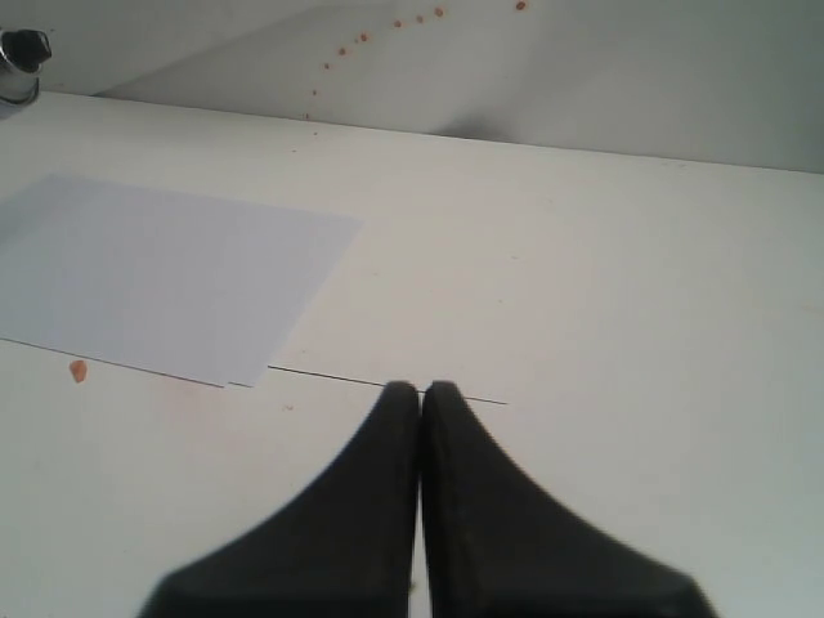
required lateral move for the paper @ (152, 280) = left
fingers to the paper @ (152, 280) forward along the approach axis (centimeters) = 33.4
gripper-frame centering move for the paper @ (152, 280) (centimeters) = left 18.4, down 8.4
